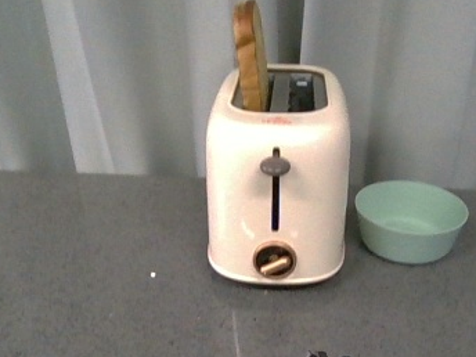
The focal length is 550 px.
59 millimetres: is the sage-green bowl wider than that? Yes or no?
Yes.
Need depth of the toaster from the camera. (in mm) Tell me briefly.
Approximately 458 millimetres.
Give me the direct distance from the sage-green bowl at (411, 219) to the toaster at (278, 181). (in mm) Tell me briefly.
Around 248 millimetres.
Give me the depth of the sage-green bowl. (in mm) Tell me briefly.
About 650 millimetres.
